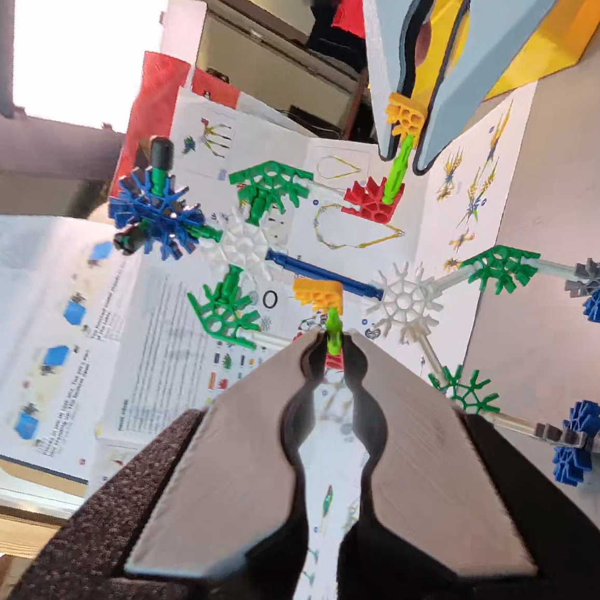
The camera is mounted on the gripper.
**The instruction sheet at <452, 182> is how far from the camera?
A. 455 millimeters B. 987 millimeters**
A.

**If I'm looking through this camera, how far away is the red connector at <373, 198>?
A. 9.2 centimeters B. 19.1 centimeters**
B.

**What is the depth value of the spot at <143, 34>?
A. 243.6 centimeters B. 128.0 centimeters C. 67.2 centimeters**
C.

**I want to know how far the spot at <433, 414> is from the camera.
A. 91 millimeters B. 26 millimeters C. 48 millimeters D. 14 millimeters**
A.

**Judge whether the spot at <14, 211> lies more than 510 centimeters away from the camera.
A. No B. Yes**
A.

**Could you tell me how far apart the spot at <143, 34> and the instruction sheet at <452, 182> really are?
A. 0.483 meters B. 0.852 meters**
A.

